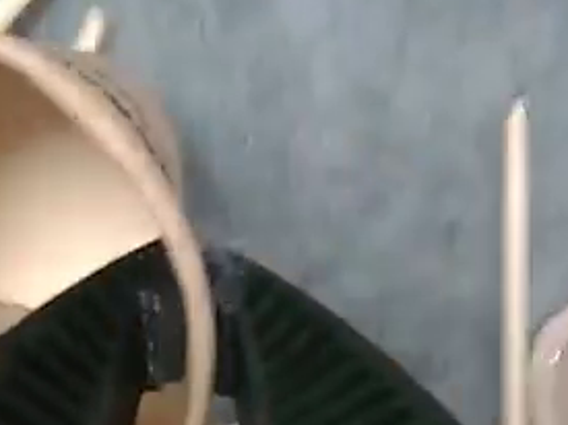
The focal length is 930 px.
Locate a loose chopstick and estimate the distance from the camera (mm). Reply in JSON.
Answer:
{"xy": [517, 265], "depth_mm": 252}

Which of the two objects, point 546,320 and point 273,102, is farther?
point 546,320

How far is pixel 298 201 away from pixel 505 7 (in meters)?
0.08

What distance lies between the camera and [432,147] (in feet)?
0.80

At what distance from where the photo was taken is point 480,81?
9.71 inches

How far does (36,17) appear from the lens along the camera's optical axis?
0.670ft

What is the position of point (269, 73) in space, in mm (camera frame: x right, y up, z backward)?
(-4, 34, -225)

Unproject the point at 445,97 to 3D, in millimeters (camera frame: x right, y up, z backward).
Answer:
(42, 30, -243)

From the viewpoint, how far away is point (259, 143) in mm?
225

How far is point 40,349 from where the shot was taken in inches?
4.28

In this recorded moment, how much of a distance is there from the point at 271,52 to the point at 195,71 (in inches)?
0.79

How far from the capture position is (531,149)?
25.4 centimetres

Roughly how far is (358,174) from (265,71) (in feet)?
0.12

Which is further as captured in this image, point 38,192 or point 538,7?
point 538,7

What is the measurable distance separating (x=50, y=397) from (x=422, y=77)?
0.16 metres

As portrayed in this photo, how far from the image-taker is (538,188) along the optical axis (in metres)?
0.26

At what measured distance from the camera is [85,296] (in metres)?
0.12

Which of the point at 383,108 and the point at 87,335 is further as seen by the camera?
the point at 383,108
